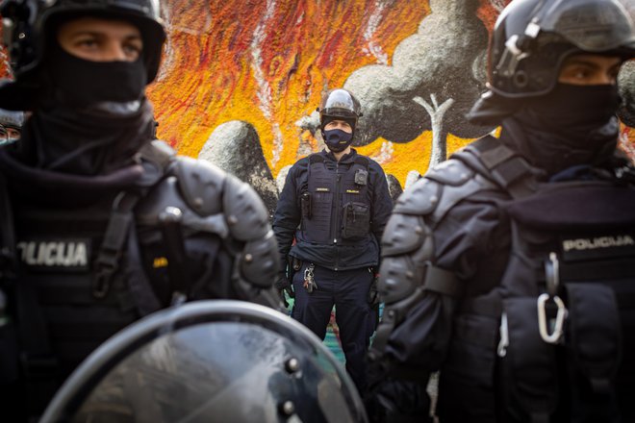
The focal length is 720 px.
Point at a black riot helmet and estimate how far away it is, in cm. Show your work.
Position in the image: (340, 108)
Edges: (317, 108), (361, 108)
Span in the image = 361 - 317 = 44 px
Physical span ≈ 22.5 cm
Depth = focal length · physical span / span in the image = 720 · 22.5 / 44 = 368.2 cm
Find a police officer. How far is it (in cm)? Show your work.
Position in the image: (334, 233)
Edges: (331, 91), (360, 388)
Span in the image = √((360 - 331)² + (388 - 91)²) = 298 px
Physical span ≈ 145.7 cm
Depth = focal length · physical span / span in the image = 720 · 145.7 / 298 = 352.0 cm
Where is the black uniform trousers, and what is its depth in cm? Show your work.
Position in the image: (344, 313)
Edges: (316, 264), (365, 386)
Span in the image = √((365 - 316)² + (386 - 264)²) = 131 px
Physical span ≈ 62.3 cm
Depth = focal length · physical span / span in the image = 720 · 62.3 / 131 = 342.4 cm
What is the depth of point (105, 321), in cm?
168.9
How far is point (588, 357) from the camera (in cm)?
170.3
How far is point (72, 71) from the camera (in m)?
1.725
